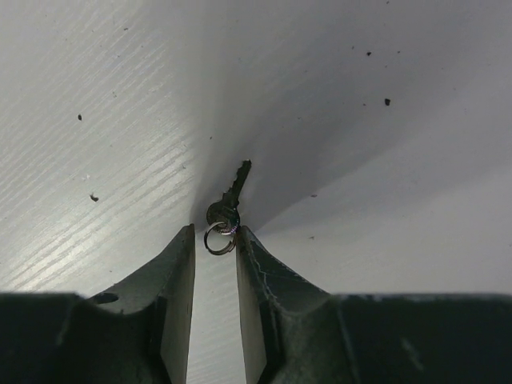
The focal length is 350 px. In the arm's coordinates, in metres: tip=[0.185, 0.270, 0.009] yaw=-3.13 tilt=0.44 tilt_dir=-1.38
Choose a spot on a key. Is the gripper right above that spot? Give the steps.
Key: at (228, 204)
Going straight down, the gripper lands at: (215, 229)
Offset right in the picture ≈ 0.005 m
Offset up in the picture ≈ 0.012 m
Picture right, in the arm's axes = (cos(yaw), sin(yaw)) = (cos(-3.13), sin(-3.13)) = (-1.000, -0.012)
Picture up, in the arm's axes = (-sin(yaw), cos(yaw)) = (0.012, -1.000)
Move = offset right * picture right + offset up * picture up = 0.005 * (-1.000, -0.012) + 0.012 * (0.012, -1.000) = (-0.005, -0.012) m
New position = tip + move = (0.185, 0.270) + (-0.005, -0.012) = (0.180, 0.258) m
Distance to move = sqrt((-0.005)^2 + (-0.012)^2) = 0.013 m
Lined up (within 0.02 m)? 0.013 < 0.02, so yes
